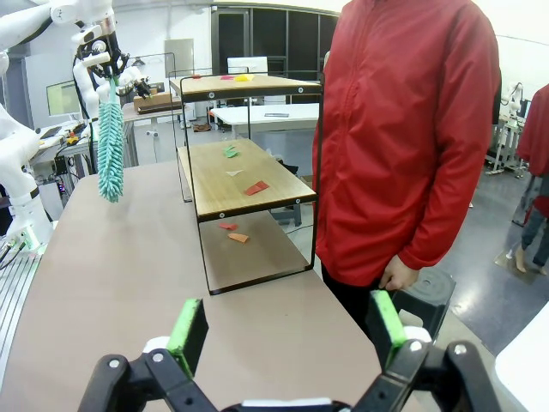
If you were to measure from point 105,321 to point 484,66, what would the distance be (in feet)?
2.462

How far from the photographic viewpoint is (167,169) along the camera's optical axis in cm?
109.7

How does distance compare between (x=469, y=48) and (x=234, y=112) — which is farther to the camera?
(x=234, y=112)

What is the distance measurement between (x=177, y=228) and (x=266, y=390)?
0.472m

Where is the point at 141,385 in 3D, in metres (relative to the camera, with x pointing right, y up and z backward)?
(-0.046, -0.059, -0.088)

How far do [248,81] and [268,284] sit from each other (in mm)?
354

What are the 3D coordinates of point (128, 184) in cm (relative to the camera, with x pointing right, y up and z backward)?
(-50.5, 9.7, -98.3)

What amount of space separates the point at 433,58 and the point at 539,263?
1.941 meters

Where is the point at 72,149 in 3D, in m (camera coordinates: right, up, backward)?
(-1.554, 0.487, -1.989)

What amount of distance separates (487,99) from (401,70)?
0.498 feet

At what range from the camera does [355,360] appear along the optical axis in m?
0.406

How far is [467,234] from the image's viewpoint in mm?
2015

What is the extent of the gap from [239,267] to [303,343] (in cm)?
22.1

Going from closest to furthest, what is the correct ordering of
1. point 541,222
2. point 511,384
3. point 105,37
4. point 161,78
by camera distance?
point 511,384 < point 105,37 < point 541,222 < point 161,78

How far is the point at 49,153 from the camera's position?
2.103 m

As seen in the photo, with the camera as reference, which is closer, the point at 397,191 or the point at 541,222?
the point at 397,191

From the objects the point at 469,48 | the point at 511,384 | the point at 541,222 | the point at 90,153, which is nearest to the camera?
the point at 511,384

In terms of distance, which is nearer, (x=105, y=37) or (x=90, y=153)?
(x=105, y=37)

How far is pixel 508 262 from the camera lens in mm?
1671

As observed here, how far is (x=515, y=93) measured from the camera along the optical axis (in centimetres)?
305.8

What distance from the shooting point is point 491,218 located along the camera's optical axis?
2.213 meters

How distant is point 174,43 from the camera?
554.5 cm

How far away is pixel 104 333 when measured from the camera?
0.435 meters
